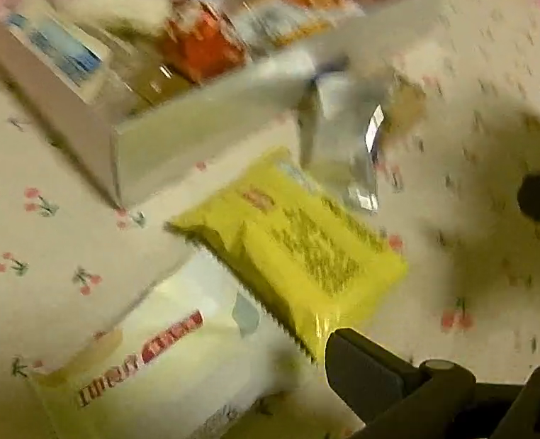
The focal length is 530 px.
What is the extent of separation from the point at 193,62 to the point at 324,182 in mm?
84

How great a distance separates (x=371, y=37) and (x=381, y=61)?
30mm

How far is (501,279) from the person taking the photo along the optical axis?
22.1 centimetres

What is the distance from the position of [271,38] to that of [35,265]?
175mm

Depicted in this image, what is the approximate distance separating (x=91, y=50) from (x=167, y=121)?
0.069 m

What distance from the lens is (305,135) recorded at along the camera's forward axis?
25.6 cm

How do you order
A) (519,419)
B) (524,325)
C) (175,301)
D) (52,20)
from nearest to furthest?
1. (519,419)
2. (175,301)
3. (524,325)
4. (52,20)

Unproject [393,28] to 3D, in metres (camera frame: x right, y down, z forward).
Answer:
(0.075, -0.108, 0.286)

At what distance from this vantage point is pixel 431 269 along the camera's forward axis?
0.220m

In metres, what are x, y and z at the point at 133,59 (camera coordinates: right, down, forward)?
(-0.060, -0.073, 0.227)

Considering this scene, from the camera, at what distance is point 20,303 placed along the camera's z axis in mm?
185

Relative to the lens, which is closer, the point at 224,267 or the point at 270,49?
the point at 224,267

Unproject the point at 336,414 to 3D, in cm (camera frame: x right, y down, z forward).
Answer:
(2.6, 6.9, 17.9)

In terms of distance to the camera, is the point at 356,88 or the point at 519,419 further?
the point at 356,88

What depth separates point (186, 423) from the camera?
154 millimetres

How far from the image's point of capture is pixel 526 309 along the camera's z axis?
21.3 centimetres

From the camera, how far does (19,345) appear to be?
17.5cm

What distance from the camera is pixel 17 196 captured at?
215 millimetres

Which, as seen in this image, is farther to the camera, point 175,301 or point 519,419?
point 175,301

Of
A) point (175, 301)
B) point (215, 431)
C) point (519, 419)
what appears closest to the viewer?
point (519, 419)

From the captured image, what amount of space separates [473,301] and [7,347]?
18.9 centimetres

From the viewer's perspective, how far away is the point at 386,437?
0.247ft

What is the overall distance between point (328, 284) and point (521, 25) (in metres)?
0.327
